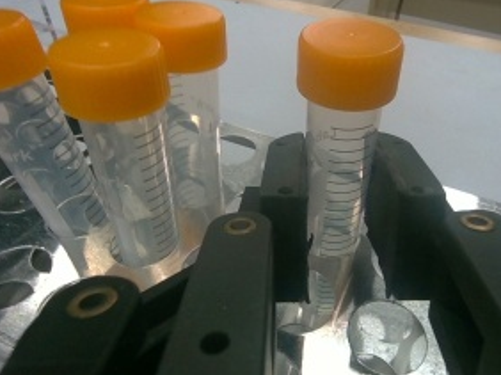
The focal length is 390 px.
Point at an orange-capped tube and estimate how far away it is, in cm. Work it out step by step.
Position in the image: (98, 6)
Edge pixels: (63, 9), (144, 4)
Size in pixels = √((144 − 63)² + (9 − 4)²) = 81 px
True size ≈ 1.9 cm
Depth = focal length × true size ÷ size in pixels = 390 × 1.9 ÷ 81 = 9.1 cm
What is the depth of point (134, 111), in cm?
7.5
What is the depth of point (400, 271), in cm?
8.0
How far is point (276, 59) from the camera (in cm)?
36.9
